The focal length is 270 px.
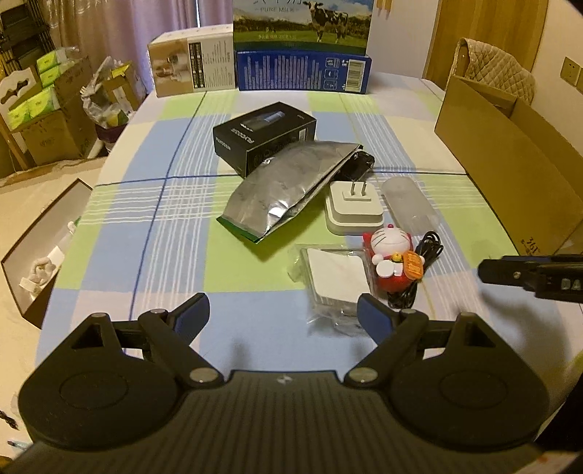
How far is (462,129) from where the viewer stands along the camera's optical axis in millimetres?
369

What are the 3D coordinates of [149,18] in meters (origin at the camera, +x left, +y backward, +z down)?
(0.748, -1.022, -1.185)

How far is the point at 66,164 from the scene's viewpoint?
2.688 feet

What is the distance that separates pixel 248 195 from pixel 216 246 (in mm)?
64

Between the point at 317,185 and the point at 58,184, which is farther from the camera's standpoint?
the point at 58,184

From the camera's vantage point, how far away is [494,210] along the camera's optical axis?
32.0 centimetres

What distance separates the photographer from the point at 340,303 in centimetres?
19.7

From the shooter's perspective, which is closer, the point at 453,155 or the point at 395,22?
the point at 453,155

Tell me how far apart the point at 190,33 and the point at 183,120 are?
0.732 ft

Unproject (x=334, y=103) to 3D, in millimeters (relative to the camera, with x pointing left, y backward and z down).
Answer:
(-102, -499, -258)

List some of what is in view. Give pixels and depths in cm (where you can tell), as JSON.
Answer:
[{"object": "red-and-white cat figurine", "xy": [391, 255], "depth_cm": 22.7}, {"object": "silver foil pouch", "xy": [288, 186], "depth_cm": 27.7}, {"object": "open box", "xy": [40, 248]}, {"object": "white plug adapter", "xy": [353, 208], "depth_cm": 28.3}, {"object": "smaller white box", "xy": [193, 69], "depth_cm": 47.7}, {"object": "milk carton case", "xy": [302, 43], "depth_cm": 45.0}]

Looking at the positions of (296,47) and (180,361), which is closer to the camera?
(180,361)

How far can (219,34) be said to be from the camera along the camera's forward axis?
42.9 centimetres

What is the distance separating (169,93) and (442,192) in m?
0.57

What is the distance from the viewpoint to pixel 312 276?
0.683ft

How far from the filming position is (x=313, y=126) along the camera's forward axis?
14.77 inches

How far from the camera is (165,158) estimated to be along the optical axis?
14.75 inches

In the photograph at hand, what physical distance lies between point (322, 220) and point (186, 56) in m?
0.45
